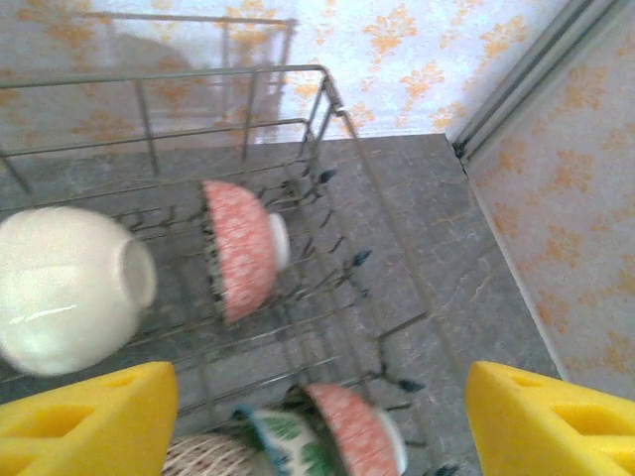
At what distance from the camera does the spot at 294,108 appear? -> 44.9 cm
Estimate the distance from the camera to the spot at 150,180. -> 42.5 cm
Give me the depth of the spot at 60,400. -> 7.1 cm
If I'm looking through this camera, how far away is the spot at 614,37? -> 39.8 cm
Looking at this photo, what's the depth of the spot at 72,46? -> 31.6 cm
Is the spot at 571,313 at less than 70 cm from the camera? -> Yes
